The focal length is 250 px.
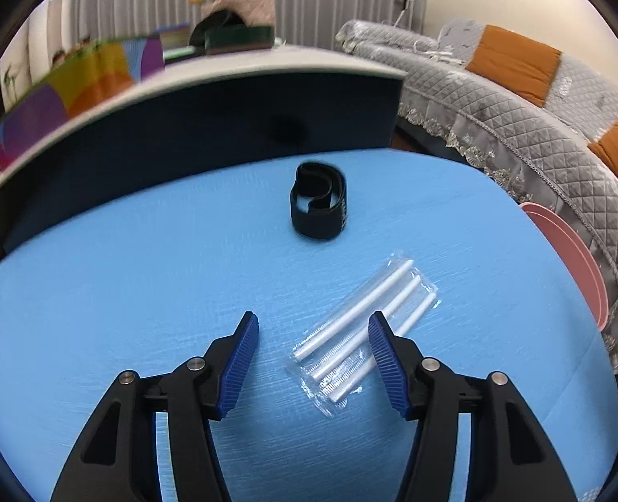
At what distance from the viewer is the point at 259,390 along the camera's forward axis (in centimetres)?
10.5

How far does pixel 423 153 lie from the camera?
912mm

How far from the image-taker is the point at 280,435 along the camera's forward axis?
0.299 feet

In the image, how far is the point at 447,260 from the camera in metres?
0.160

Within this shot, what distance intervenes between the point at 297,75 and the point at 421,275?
0.586 ft

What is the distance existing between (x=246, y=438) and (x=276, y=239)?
122 millimetres

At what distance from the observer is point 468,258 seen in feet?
0.531

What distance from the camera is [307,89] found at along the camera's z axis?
17.5 cm

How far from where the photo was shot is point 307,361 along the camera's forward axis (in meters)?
0.115

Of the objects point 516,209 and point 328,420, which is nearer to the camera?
point 328,420

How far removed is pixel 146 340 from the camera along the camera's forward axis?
11.5 centimetres

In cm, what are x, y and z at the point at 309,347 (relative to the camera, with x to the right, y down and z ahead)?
(0.0, 4.9, 11.9)

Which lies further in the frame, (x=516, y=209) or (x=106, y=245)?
(x=516, y=209)

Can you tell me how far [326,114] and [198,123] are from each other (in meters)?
0.111

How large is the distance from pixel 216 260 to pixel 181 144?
0.114 meters

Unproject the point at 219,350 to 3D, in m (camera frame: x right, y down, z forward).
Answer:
(-0.033, 0.037, 0.082)

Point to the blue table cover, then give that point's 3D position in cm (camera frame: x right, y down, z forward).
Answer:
(132,273), at (-12.5, 1.5, 14.3)

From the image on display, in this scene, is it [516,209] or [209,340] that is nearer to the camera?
[209,340]
